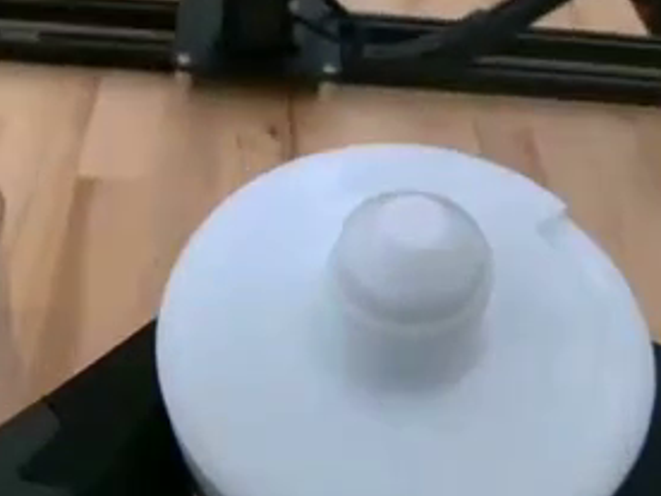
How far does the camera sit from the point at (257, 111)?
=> 0.568 metres
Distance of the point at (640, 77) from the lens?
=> 0.640 metres
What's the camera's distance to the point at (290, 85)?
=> 0.595 metres
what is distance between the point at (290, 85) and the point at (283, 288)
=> 0.535 metres
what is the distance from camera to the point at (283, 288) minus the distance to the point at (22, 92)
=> -0.473 metres
